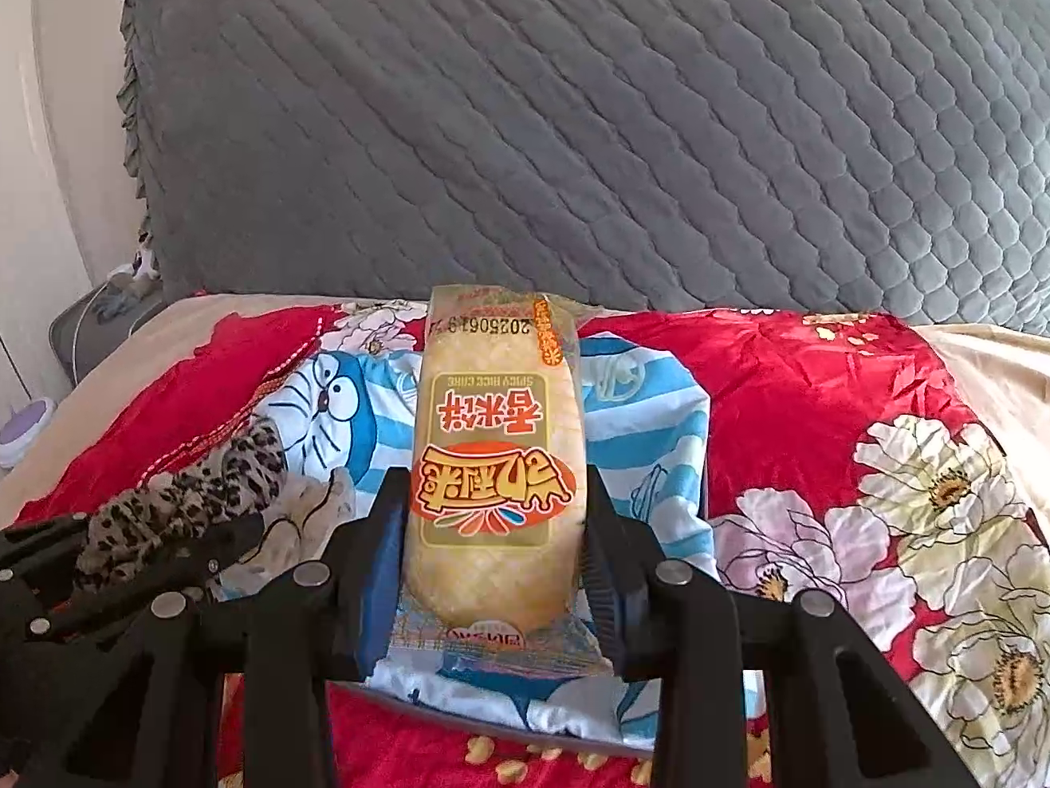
Can you tell how far the red floral bedspread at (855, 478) is from the camera? Relative to the camera, the red floral bedspread sits at a depth of 24.5 centimeters.
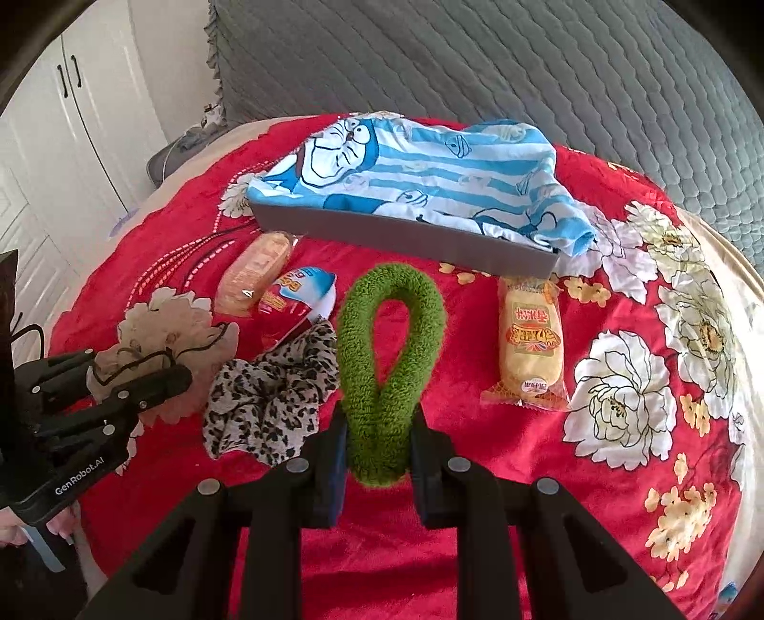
Can you tell how far the fuzzy green scrunchie is from the camera? Relative to the camera, the fuzzy green scrunchie sits at a depth of 10.1 centimeters.
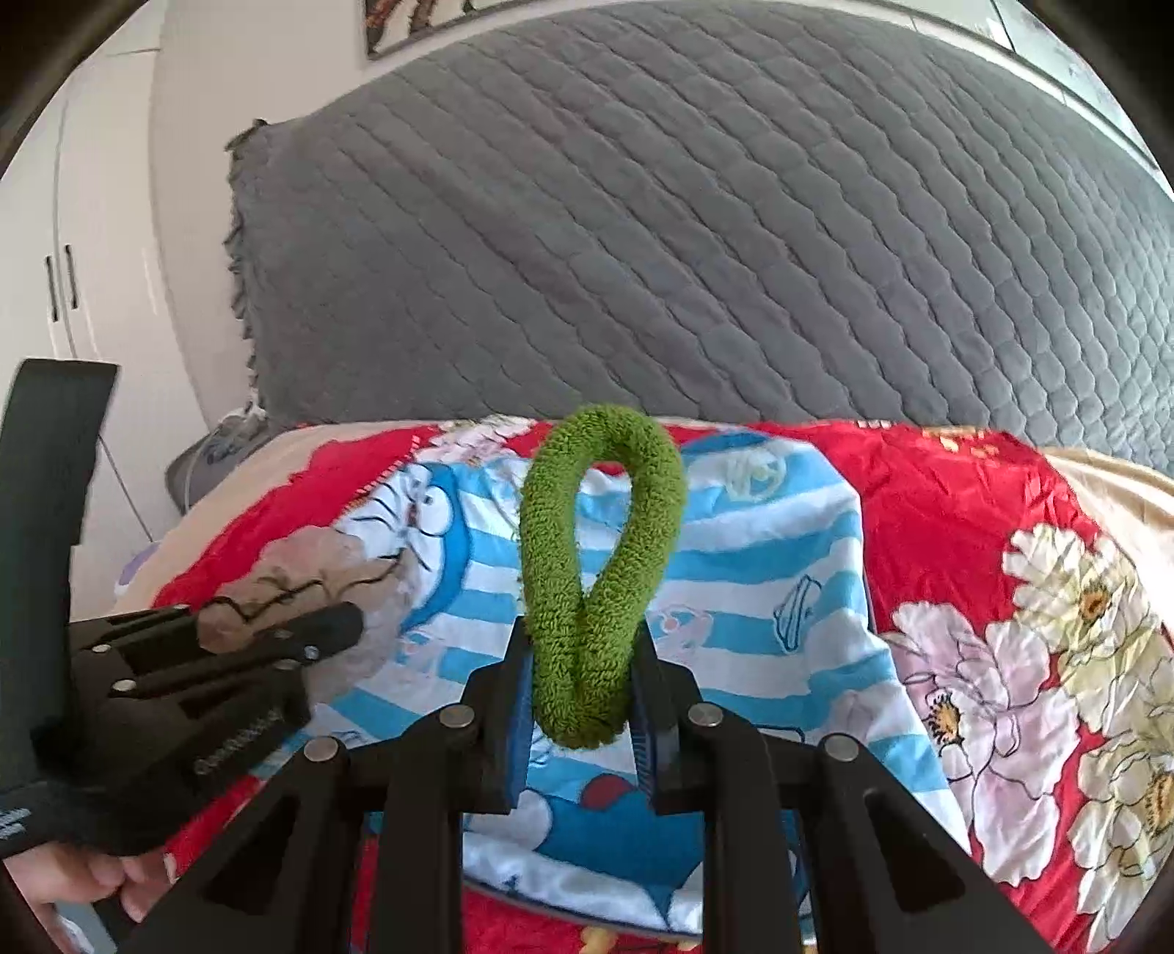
Can you tell how far the blue striped cartoon cloth is from the camera? Relative to the camera, the blue striped cartoon cloth sits at a depth of 21.8 centimeters.
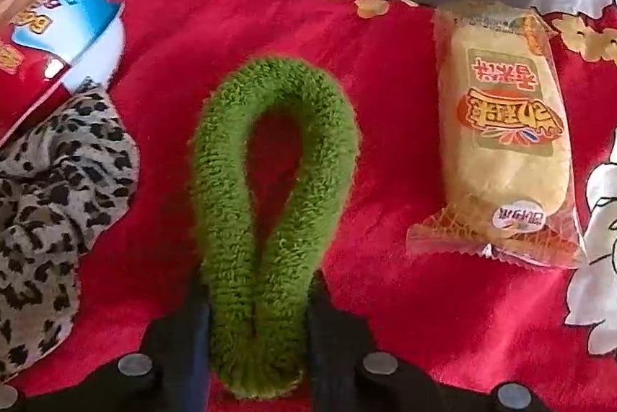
Can you tell how far the fuzzy green scrunchie is from the camera? Relative to the camera, the fuzzy green scrunchie sits at a depth of 10.1 centimeters.
